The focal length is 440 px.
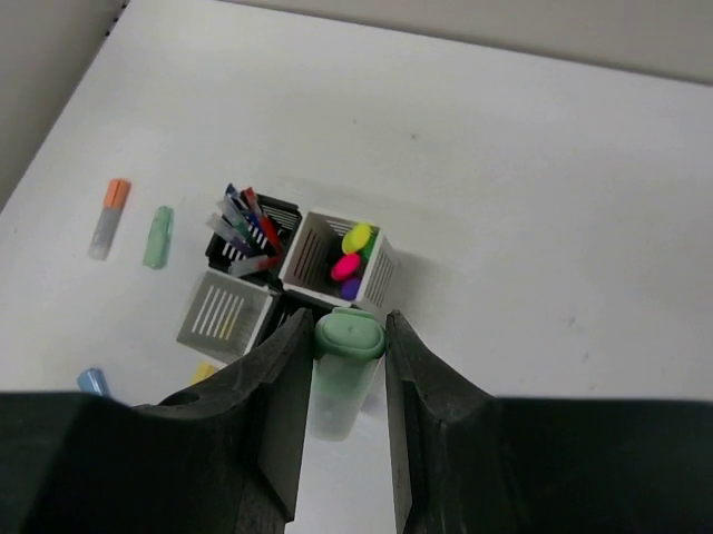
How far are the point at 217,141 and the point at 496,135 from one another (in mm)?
373

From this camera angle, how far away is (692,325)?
0.410 meters

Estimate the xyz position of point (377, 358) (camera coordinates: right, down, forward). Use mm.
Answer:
(3, 29, 135)

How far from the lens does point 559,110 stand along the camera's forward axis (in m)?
0.501

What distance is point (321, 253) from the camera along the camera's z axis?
47.4 centimetres

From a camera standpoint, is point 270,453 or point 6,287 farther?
point 6,287

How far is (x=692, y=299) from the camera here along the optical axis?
416 mm

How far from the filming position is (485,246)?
18.84 inches

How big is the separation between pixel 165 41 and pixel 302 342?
75.1 cm

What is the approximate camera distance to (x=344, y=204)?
53.4 centimetres

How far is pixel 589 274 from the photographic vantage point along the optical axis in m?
0.445

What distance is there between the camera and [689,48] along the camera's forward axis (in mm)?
439

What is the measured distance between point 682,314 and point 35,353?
0.770 meters

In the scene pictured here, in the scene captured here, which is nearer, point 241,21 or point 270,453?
point 270,453

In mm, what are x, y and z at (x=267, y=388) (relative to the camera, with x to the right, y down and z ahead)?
(-18, 23, 82)

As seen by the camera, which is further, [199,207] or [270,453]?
[199,207]

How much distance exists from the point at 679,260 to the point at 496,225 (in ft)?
0.588
